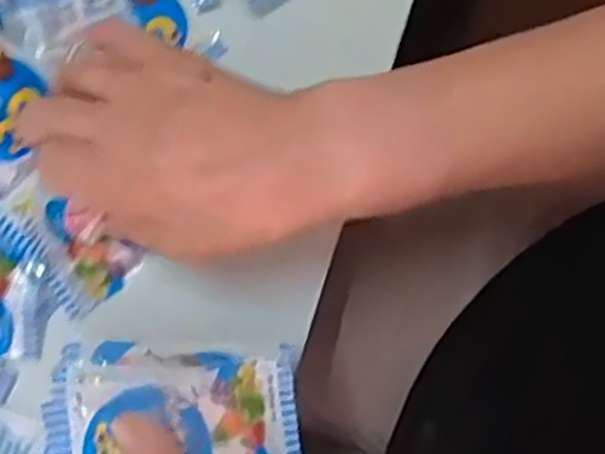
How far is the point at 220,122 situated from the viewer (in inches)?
13.21

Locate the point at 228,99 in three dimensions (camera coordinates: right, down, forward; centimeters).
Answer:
(-3.2, -5.5, 34.1)

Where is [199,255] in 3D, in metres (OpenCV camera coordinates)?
(-0.047, 0.012, 0.362)

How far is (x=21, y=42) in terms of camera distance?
39.9 centimetres

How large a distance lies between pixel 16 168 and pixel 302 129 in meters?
0.159

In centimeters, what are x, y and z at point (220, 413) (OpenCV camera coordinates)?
(-3.6, 7.9, 35.3)

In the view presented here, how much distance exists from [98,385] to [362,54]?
0.992ft

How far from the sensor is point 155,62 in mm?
350

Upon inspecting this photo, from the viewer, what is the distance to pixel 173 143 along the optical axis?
0.331 m

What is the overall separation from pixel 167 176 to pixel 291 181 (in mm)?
51

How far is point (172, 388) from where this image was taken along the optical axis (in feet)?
1.154

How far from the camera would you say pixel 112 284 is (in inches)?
16.11

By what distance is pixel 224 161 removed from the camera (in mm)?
332

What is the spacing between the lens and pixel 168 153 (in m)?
0.330

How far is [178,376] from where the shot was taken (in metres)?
0.359
